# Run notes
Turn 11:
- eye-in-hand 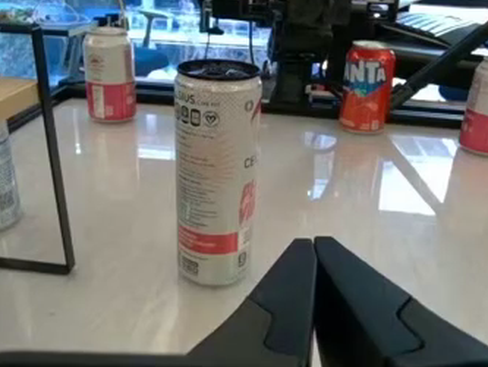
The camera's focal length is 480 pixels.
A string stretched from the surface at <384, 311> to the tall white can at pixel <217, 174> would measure 24 cm.
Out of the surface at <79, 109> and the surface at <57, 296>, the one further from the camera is the surface at <79, 109>.
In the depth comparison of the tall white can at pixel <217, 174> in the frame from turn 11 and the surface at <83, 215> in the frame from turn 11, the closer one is the tall white can at pixel <217, 174> in the frame from turn 11.
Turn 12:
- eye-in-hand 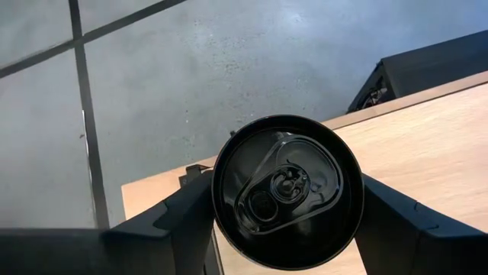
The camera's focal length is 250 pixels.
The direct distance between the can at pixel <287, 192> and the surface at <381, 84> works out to 78 cm.
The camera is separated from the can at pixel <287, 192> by 9 cm.
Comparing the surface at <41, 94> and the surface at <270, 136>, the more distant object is the surface at <41, 94>.
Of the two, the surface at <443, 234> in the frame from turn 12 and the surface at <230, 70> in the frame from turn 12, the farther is the surface at <230, 70> in the frame from turn 12.
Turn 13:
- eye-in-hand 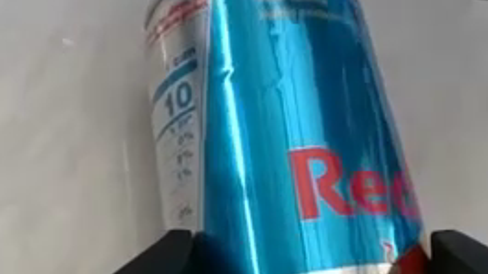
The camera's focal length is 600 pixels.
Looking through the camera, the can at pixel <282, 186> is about 11 cm away.
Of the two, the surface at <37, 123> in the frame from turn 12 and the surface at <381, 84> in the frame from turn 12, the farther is the surface at <37, 123> in the frame from turn 12.
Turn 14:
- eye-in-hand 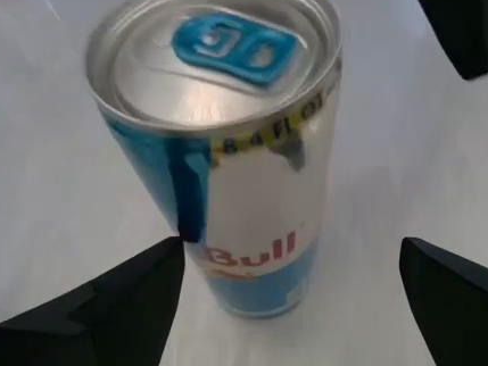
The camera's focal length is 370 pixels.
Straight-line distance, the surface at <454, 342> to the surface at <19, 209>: 24 cm.
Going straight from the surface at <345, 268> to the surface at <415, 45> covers 18 cm.
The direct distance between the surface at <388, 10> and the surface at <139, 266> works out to 30 cm.
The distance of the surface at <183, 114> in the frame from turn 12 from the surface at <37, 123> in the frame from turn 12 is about 90 cm.
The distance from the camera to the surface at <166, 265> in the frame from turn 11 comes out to 39 cm.
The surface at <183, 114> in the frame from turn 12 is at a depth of 121 cm.
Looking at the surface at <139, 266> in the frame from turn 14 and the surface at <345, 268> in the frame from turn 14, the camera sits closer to the surface at <139, 266> in the frame from turn 14.
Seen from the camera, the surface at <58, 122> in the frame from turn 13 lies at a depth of 15 cm.
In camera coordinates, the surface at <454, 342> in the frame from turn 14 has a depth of 8 cm.
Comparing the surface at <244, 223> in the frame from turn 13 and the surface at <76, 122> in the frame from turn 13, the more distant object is the surface at <76, 122> in the frame from turn 13.
